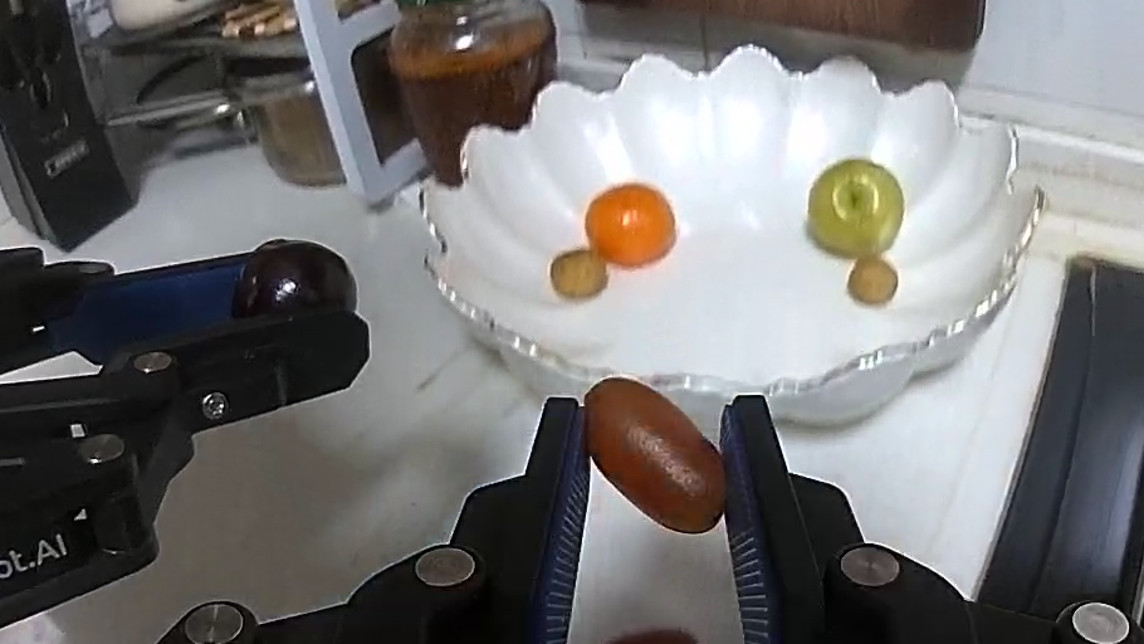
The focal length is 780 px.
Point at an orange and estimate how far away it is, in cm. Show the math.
Position in the image: (631, 227)
Opposite edges: (586, 236), (672, 214)
Apparent span = sqrt((672 - 586)^2 + (236 - 214)^2) = 89 px
Physical span ≈ 4.5 cm
Distance = focal length * physical span / apparent span = 780 * 4.5 / 89 = 39.4 cm
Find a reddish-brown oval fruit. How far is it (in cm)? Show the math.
Position in the image: (653, 454)
Opposite edges: (589, 390), (718, 519)
Apparent span = sqrt((718 - 589)^2 + (519 - 390)^2) = 182 px
Physical span ≈ 2.8 cm
Distance = focal length * physical span / apparent span = 780 * 2.8 / 182 = 12.0 cm
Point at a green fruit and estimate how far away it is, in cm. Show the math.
Position in the image: (855, 199)
Opposite edges: (855, 159), (855, 258)
Apparent span = 258 - 159 = 99 px
Physical span ≈ 4.8 cm
Distance = focal length * physical span / apparent span = 780 * 4.8 / 99 = 37.8 cm
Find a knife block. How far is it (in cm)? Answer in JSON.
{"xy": [52, 159], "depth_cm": 47.7}
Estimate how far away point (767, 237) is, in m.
0.407
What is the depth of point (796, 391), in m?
0.241
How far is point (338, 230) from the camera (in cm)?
48.0
